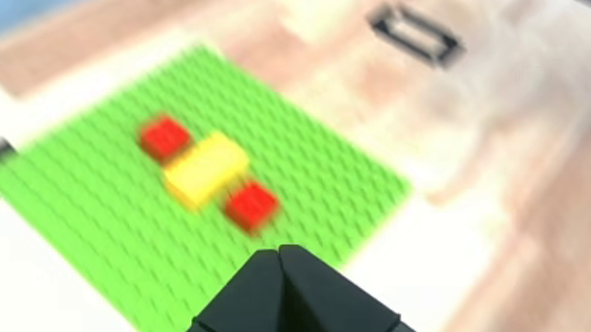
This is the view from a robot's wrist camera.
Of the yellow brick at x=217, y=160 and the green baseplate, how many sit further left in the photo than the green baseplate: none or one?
none

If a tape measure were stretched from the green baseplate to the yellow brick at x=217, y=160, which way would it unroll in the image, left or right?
right

